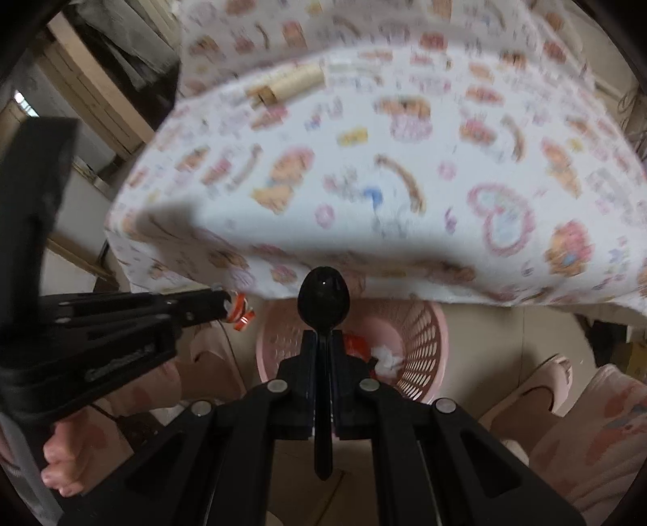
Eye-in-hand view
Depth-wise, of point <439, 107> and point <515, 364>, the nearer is point <439, 107>.
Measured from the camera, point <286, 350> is 0.369 metres away.
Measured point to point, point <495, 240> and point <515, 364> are 0.483 metres apart.
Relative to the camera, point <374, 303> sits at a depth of 0.470 metres.
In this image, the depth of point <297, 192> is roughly 0.119 metres.
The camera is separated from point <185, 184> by 0.157 metres.
